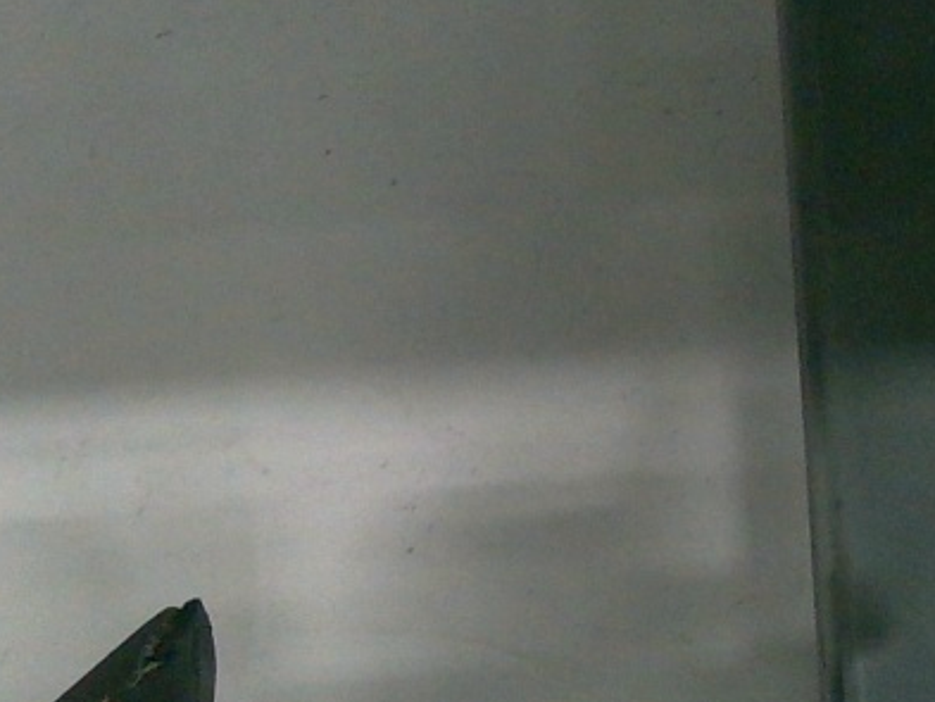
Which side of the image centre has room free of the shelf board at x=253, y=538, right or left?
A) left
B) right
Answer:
B
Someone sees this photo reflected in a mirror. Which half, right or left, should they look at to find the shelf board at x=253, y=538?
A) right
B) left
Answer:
A
